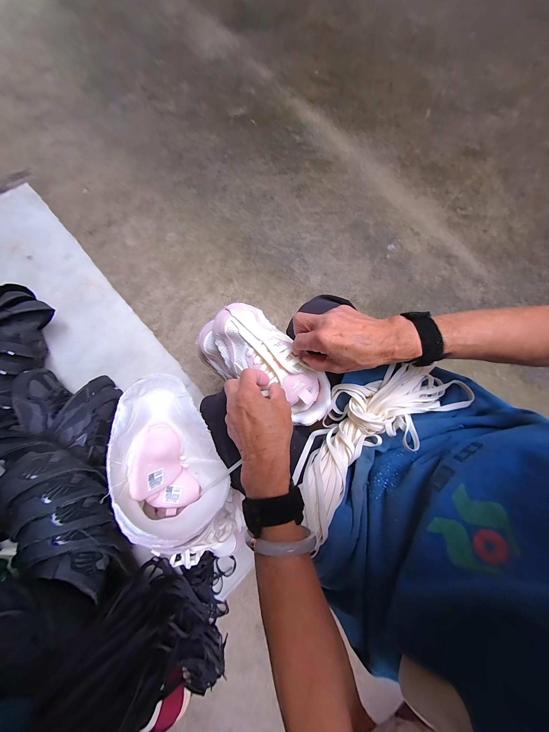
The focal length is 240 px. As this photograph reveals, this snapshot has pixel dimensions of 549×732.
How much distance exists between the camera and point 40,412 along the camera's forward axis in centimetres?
60.1

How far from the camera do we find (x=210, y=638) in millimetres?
579

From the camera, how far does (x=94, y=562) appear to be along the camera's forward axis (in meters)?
0.464

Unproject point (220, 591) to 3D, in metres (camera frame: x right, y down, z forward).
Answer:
(-0.141, 0.583, 0.614)

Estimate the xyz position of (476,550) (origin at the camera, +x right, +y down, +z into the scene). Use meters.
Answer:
(0.175, 0.160, 0.206)

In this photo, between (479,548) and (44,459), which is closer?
(479,548)

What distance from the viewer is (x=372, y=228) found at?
0.952 metres

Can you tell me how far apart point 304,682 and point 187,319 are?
2.711ft

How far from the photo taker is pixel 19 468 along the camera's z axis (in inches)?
18.36

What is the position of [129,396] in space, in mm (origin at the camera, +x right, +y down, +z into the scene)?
(-194, 40, 316)

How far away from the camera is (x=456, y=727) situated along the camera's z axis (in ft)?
0.519

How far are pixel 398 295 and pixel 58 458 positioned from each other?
1078 millimetres

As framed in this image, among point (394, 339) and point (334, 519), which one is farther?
point (334, 519)

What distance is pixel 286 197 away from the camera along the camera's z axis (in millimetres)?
993

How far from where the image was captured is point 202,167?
3.453ft

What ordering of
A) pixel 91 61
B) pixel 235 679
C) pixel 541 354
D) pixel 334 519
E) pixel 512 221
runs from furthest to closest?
pixel 91 61 → pixel 512 221 → pixel 235 679 → pixel 334 519 → pixel 541 354

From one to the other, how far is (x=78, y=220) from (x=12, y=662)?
123.0 cm

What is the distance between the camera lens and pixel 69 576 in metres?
0.428

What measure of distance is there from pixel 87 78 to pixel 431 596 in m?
2.310

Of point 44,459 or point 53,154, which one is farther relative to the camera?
point 53,154

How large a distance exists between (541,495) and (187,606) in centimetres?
74.9

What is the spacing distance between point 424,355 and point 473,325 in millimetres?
55

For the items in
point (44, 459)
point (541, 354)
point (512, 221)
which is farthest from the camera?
point (512, 221)
